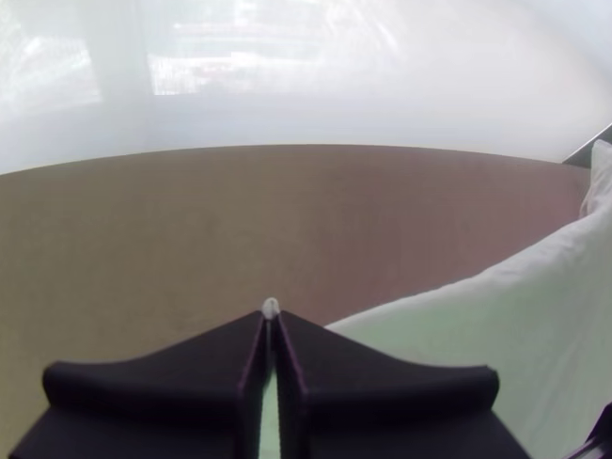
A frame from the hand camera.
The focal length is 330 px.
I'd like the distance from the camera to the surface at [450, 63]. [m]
0.482 m

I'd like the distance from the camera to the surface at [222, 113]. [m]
0.499 m

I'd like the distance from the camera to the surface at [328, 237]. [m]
0.248 m

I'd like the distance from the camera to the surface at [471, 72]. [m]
0.505 m

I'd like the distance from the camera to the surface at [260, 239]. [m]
0.233 m

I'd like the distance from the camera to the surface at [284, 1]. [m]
0.334 m

